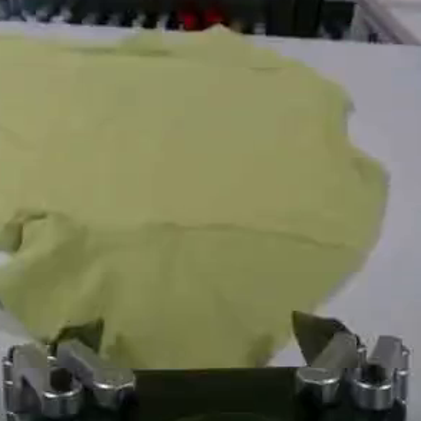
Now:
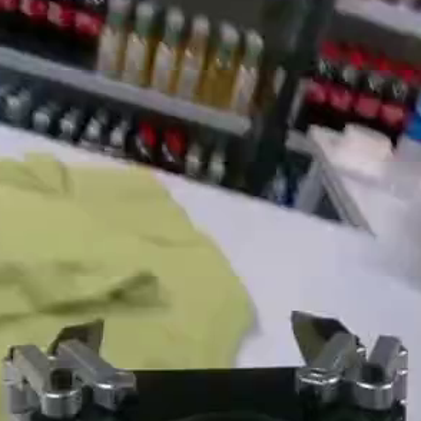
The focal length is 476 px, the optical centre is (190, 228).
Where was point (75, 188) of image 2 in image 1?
[164, 55]
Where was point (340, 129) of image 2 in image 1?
out of view
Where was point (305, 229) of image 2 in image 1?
[363, 52]
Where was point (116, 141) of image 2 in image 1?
hidden
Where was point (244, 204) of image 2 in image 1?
[304, 43]
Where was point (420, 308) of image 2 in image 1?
out of view
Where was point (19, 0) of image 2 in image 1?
out of view
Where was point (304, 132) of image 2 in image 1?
out of view
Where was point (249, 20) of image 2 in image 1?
out of view
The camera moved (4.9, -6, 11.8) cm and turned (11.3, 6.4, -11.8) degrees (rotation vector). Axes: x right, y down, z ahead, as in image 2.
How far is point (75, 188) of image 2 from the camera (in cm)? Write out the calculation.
In image 1: (164, 55)
Lens distortion: small
Without the rotation = (164, 55) rotated by (-11.3, -6.4, 11.8) degrees = (138, 147)
Parallax in x = 138 - 75 = 63 px
Pixels from centre = 138 - 190 = -52 px
Depth = (focal length * move right - pixels from centre * move ahead) / parallax = (476 * 4.9 - (-52) * 11.8) / 63 = (2332.4 - (-613.6)) / 63 = 2946 / 63 = 46.8 cm
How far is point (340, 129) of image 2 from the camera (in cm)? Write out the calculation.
In image 1: out of view, so can't triangulate
Depth: about 126.9 cm
